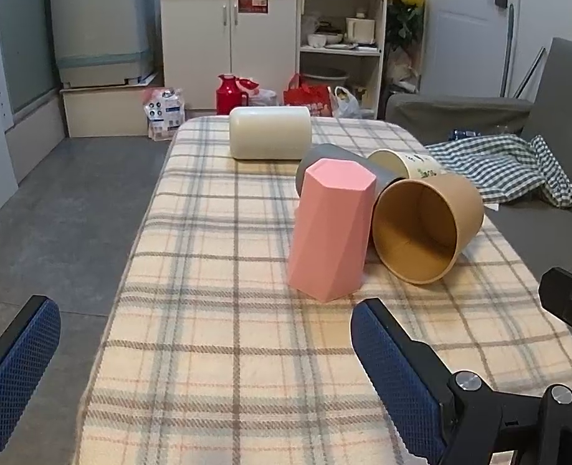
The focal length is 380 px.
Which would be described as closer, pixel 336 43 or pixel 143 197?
pixel 143 197

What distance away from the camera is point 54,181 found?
4.657ft

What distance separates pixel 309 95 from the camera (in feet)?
5.987

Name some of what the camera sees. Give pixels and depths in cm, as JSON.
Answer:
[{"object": "pink faceted cup", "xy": [329, 231], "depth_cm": 27.5}, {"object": "plaid-covered table", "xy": [250, 367], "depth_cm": 24.5}]

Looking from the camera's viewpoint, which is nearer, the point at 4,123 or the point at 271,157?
the point at 271,157

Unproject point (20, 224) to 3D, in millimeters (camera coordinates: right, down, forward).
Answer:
(-952, -12, 1147)

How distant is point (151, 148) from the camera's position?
5.799 feet

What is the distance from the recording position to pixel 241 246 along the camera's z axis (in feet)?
1.156

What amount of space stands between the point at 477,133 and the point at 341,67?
46.87 inches

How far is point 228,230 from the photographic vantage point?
371 mm

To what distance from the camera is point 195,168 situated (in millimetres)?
471

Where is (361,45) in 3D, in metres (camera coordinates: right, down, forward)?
(0.470, -1.030, 1.961)

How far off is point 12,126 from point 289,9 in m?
1.446

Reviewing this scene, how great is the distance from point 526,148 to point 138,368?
47.10 inches

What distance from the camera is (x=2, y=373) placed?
0.208 ft

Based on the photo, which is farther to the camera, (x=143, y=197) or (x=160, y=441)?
(x=143, y=197)

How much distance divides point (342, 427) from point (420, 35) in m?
2.323

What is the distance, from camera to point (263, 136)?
46.9cm
